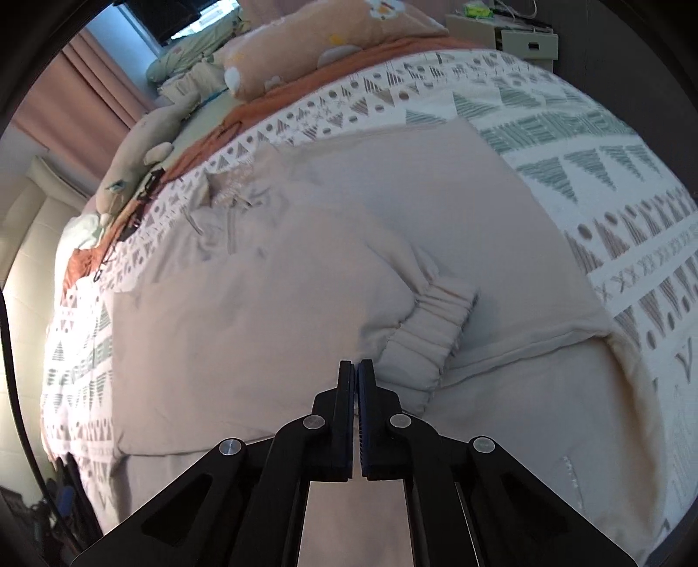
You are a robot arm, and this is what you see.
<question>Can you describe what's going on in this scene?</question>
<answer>A light beige garment is spread out on a bed, partly folded, with a gathered cuff lying across it. The black jaws of a gripper reach in from the bottom of the view. Pillows, a plush toy and a pink curtain are visible toward the back.</answer>
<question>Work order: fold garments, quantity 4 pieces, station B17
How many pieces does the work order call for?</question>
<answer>The work order calls for 4 pieces.</answer>
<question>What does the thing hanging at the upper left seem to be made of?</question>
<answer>Pink fabric</answer>
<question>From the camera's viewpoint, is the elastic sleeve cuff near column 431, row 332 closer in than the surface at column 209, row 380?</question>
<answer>yes</answer>
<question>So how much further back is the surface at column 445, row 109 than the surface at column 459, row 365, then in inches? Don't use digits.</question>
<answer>five inches</answer>
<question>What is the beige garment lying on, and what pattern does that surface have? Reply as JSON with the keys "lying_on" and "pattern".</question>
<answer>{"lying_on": "bed", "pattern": "triangles, dots and lines on white"}</answer>
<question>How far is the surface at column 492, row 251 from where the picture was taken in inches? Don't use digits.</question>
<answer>seven inches</answer>
